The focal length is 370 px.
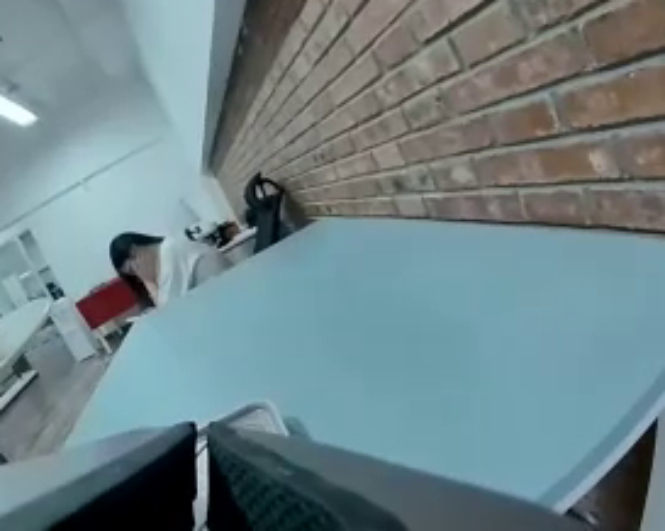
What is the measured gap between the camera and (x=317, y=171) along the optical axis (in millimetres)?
1239

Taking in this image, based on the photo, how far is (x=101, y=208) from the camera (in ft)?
13.182

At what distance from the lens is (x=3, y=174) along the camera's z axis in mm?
3401

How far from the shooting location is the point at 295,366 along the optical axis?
50.2cm

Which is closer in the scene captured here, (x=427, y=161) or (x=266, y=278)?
(x=427, y=161)

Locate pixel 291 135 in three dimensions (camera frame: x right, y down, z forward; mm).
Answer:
(-130, -460, 1266)

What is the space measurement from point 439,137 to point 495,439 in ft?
1.657

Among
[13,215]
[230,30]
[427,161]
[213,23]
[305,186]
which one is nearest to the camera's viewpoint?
[427,161]

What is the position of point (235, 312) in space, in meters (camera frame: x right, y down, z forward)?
(-0.219, 0.112, 0.827)

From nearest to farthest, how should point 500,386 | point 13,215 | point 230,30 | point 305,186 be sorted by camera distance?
point 500,386, point 230,30, point 305,186, point 13,215

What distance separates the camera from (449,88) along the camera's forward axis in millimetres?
555

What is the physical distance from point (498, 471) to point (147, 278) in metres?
1.540

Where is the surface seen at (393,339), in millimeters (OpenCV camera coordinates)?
(77, 91, 472)

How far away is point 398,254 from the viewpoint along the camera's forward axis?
728 millimetres

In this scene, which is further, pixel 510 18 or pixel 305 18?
pixel 305 18

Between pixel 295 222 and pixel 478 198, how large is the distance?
51.10 inches

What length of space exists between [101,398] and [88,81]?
4736 millimetres

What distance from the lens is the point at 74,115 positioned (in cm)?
369.1

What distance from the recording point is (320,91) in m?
0.910

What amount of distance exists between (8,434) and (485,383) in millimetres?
4117

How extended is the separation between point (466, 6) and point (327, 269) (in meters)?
0.560

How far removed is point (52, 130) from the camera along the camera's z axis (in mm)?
3602

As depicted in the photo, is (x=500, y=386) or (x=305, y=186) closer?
(x=500, y=386)
